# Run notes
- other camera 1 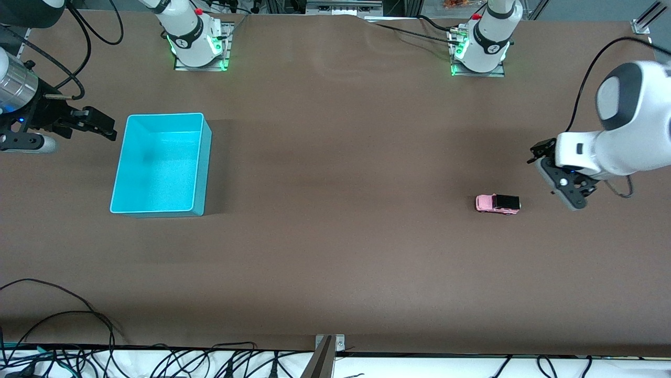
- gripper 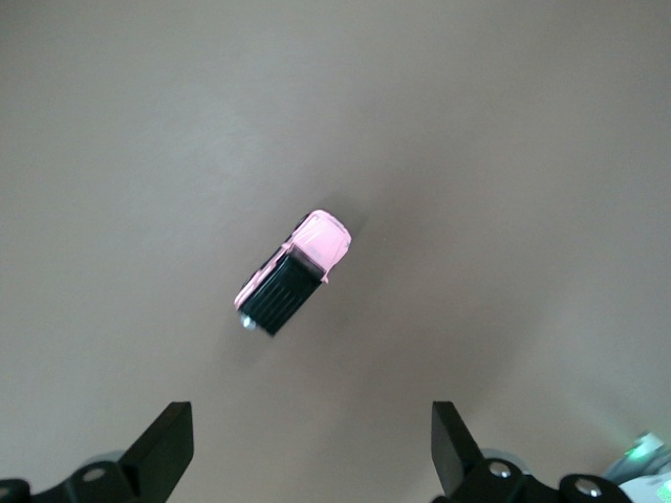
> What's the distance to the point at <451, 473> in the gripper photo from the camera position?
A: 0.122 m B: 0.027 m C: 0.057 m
A
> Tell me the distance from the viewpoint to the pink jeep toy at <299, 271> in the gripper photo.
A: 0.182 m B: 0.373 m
B
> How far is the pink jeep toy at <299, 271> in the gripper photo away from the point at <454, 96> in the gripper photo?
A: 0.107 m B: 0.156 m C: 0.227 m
C
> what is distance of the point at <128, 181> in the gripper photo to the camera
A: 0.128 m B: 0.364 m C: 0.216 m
B
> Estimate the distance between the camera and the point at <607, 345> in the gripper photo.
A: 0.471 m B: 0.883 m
A
